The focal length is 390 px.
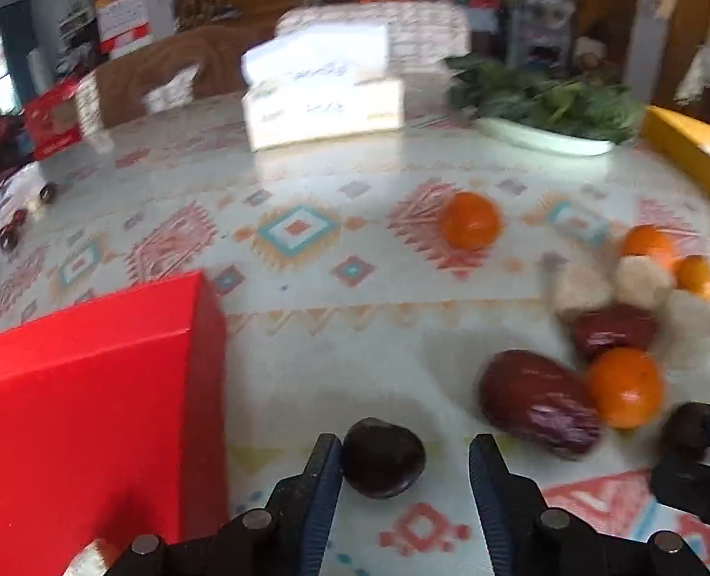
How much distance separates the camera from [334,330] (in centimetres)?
17.7

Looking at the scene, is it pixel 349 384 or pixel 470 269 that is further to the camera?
pixel 470 269

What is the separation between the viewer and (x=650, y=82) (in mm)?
1870

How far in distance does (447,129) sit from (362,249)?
0.675 ft

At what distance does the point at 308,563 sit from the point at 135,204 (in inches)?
13.07

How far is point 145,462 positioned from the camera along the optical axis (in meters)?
0.132

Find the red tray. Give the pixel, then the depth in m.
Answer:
(93, 373), 0.168 m

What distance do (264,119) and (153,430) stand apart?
26.8 cm

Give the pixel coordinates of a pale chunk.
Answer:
(84,571)

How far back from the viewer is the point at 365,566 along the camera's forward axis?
10.2 cm

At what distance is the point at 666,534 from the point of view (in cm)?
4.9

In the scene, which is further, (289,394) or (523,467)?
(289,394)

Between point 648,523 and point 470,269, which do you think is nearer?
point 648,523

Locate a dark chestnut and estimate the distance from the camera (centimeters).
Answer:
[384, 464], 11.3 centimeters

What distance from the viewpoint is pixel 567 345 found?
6.24 inches

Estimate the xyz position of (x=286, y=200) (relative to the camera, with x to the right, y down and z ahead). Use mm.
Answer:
(-49, -62, 267)

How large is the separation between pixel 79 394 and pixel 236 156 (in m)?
0.252

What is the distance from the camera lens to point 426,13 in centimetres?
68.5

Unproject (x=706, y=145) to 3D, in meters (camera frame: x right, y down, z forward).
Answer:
(0.493, -0.239, 0.364)

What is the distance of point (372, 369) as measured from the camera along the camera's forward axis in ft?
0.524
